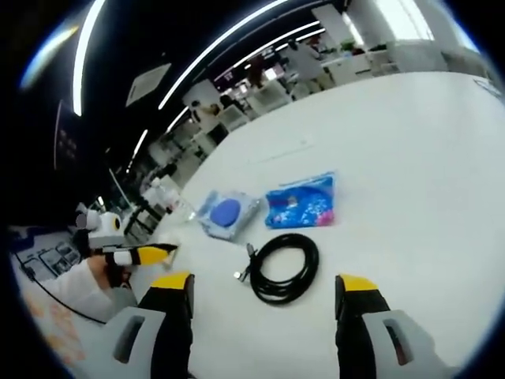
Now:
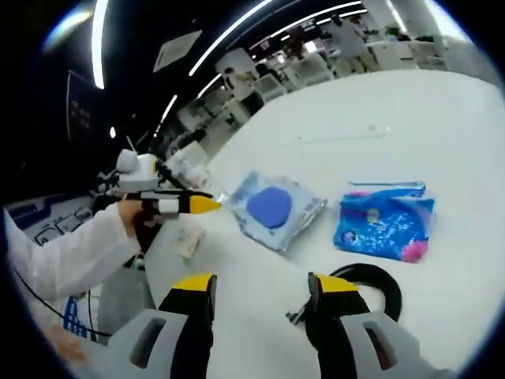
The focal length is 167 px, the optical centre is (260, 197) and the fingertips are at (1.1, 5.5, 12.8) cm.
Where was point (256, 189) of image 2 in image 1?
[216, 203]
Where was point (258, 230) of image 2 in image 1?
[217, 230]
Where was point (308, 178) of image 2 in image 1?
[254, 188]
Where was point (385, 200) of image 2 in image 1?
[299, 188]
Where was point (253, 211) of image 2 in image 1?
[214, 218]
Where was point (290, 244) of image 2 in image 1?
[237, 233]
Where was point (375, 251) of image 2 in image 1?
[295, 224]
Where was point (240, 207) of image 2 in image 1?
[205, 218]
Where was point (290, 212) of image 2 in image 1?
[239, 213]
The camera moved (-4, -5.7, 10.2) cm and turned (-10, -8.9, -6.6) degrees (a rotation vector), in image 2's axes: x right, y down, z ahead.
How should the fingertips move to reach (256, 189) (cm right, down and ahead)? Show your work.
In image 1: (216, 203)
Lens distortion: small
With the camera's turn undone = (216, 203) rotated by (10, 8.9, 6.6) degrees = (244, 170)
Disparity in y = 170 − 189 = -19 px
Pixels from centre = 170 − 197 = -27 px
Depth = (focal length × move down − pixels from centre × move ahead) ÷ disparity = (167 × (-5.7) − (-27) × 10.2) ÷ (-19) = (-951.9 − (-275.4)) ÷ (-19) = -676.5 ÷ (-19) = 35.6 cm
Right of the camera ≈ -1.0 cm
Down from the camera ≈ -1.6 cm
From the fingertips = (right, down, depth) − fingertips = (-1.0, -1.6, 35.6) − (1.1, 5.5, 12.8) = (-2.1, -7.1, 22.8) cm
Would closing now pinch that exact spot? no
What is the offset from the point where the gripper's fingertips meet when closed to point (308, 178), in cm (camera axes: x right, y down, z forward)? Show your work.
In image 1: (254, 188)
Lens distortion: too large to triangulate
Estimated depth ≈ 31.1 cm
Right of the camera ≈ 9.2 cm
Down from the camera ≈ -3.7 cm
From the fingertips = (right, down, depth) − fingertips = (9.2, -3.7, 31.1) − (1.1, 5.5, 12.8) = (8.1, -9.2, 18.3) cm
Would closing now pinch that exact spot? no
